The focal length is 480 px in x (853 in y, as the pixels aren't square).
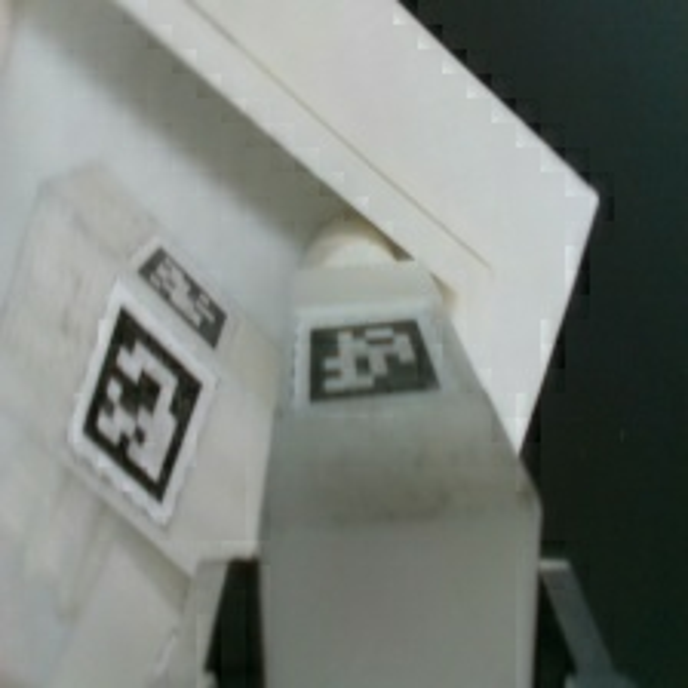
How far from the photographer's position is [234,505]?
0.12 metres

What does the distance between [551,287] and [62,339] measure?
11.3 cm

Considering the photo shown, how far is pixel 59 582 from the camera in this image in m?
0.12

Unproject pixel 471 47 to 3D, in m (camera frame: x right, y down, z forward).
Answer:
(0.035, -0.046, 0.138)

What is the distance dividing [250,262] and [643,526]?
140mm

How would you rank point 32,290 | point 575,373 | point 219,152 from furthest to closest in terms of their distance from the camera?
1. point 575,373
2. point 219,152
3. point 32,290

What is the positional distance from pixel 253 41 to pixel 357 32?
23mm

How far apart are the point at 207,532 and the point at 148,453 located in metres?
0.02

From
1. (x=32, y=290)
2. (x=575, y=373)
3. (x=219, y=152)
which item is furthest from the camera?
(x=575, y=373)

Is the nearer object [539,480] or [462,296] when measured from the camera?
[462,296]

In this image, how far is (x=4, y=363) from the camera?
4.15 inches

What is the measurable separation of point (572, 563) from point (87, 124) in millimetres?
167

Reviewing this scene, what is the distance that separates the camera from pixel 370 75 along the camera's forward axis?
0.11 m

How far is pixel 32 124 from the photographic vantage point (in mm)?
126

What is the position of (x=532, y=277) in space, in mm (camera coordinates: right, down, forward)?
(45, -8, 120)

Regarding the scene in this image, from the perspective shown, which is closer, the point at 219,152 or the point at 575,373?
the point at 219,152

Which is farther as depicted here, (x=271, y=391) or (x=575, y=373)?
(x=575, y=373)

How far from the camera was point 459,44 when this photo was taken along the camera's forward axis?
0.451 feet

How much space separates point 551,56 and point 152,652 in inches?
5.57

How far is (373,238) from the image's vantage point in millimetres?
121

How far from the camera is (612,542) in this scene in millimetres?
166

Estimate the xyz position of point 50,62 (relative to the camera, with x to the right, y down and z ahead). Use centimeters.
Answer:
(-7.6, -4.0, 12.4)

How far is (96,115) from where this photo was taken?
0.13m
